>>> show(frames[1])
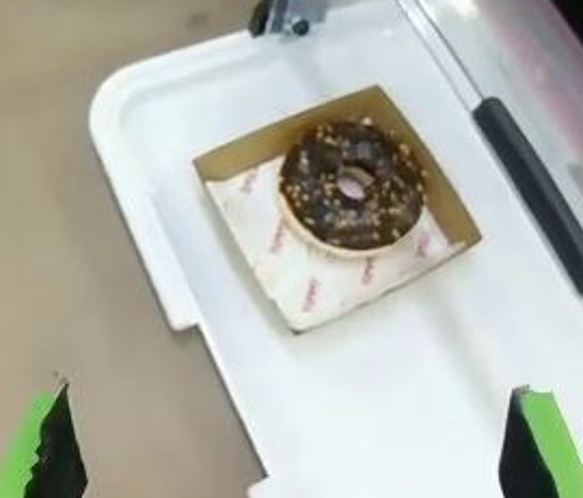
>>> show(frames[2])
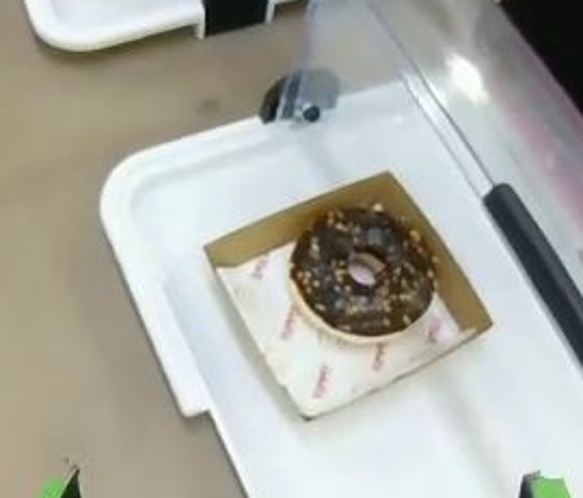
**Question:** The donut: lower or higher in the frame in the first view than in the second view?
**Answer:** Higher

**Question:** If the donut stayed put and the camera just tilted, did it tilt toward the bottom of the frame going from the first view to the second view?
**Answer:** No

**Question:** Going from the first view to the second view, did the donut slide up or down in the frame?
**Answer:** Down

